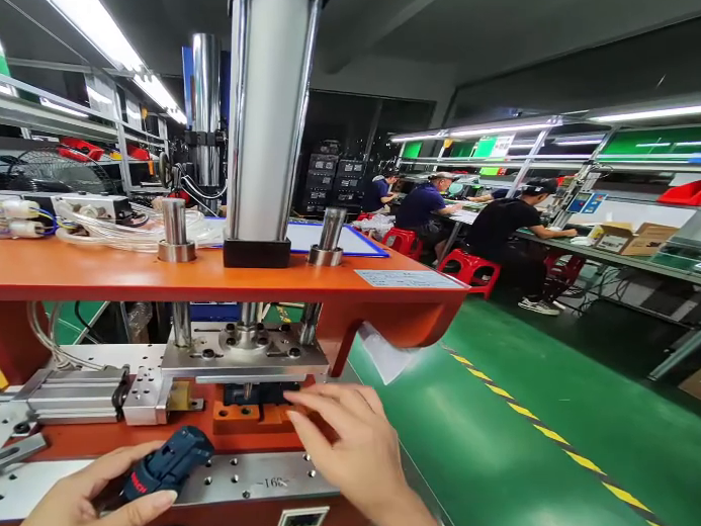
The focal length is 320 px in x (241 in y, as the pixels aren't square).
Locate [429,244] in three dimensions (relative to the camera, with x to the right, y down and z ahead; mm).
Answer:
(769, -236, 3676)

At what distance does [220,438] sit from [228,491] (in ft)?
0.192

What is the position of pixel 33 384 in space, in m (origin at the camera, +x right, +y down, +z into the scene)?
(-0.320, 0.164, 0.243)

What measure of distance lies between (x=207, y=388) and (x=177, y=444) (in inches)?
5.37

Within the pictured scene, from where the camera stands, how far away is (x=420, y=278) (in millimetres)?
263

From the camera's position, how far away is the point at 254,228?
22.9cm

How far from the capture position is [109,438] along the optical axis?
257mm

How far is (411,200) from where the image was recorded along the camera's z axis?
347.9cm

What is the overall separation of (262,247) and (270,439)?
10.50 inches

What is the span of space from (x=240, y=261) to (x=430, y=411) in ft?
5.385

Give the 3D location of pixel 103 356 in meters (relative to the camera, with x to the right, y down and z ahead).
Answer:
(-0.359, 0.179, 0.384)

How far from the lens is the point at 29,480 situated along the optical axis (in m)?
0.199

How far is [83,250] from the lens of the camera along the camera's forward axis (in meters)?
0.221

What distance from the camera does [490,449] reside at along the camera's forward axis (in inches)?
53.31

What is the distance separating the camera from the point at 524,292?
3.158m

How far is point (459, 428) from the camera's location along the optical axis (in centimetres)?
144.9
